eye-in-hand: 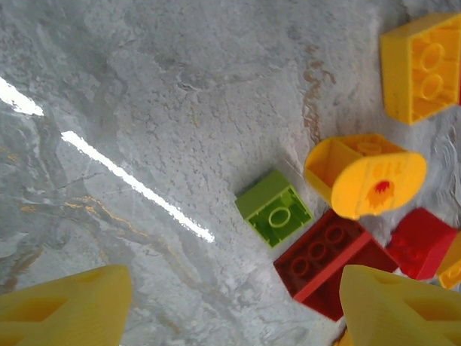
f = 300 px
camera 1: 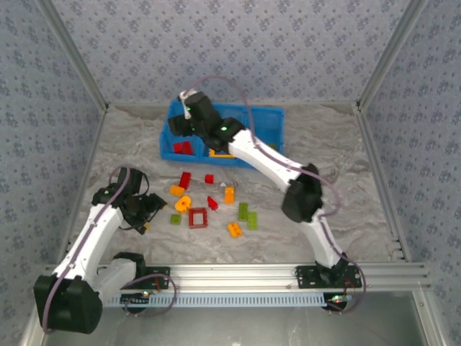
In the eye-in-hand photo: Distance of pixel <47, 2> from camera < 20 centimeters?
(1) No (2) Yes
(2) Yes
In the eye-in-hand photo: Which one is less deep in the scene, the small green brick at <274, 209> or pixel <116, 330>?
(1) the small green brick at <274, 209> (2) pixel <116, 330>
(2) pixel <116, 330>
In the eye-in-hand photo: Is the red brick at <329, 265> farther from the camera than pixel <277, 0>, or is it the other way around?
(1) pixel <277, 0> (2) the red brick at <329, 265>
(2) the red brick at <329, 265>
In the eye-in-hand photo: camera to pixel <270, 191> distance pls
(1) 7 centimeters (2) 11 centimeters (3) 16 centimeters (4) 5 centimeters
(3) 16 centimeters
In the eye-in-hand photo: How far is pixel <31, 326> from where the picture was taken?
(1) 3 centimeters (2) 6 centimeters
(2) 6 centimeters
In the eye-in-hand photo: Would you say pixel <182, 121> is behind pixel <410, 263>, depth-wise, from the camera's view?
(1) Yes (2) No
(2) No
